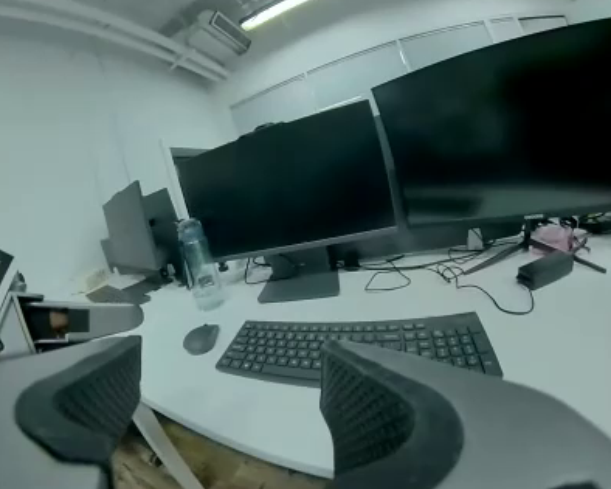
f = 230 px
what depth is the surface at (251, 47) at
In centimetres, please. 261.1 cm
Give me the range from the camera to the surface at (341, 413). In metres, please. 0.080 m
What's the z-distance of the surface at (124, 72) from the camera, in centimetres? 154.0 cm
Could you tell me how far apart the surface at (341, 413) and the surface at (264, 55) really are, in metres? 3.697 m
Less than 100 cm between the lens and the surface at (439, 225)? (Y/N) Y
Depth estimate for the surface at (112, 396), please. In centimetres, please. 5.3 cm
